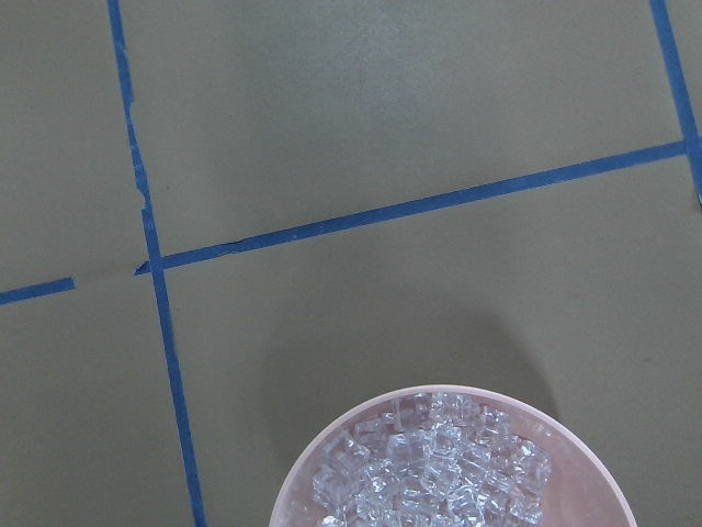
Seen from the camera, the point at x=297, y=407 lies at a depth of 38.3 centimeters.
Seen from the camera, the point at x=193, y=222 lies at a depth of 39.9 centimeters.
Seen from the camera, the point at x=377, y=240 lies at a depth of 38.0 centimeters.
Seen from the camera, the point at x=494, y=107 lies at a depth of 37.2 centimeters.
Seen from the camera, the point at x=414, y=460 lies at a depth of 31.8 centimeters.
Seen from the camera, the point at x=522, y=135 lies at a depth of 36.9 centimeters.
